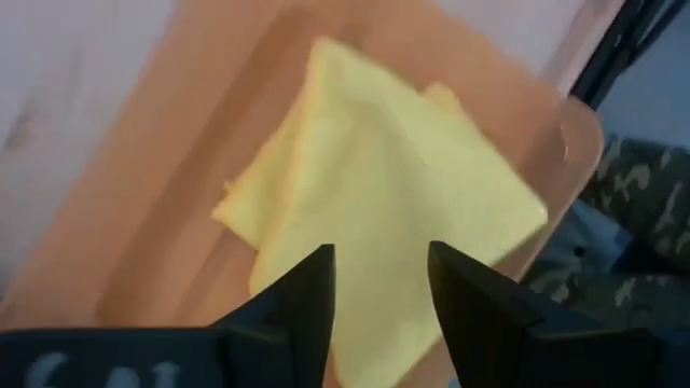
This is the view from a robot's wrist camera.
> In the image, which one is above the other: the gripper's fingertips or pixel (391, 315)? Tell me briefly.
In the image, the gripper's fingertips are above pixel (391, 315).
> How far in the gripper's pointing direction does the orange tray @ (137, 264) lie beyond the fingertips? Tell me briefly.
9.0 centimeters along the approach axis.
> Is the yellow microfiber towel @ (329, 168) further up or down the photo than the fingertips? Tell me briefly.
In the photo, the yellow microfiber towel @ (329, 168) appears further up.
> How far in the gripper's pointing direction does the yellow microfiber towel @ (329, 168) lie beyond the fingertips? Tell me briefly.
7.5 centimeters along the approach axis.
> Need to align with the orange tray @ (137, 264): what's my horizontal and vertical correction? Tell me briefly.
The move is 14.1 centimeters to the left and 5.7 centimeters down.
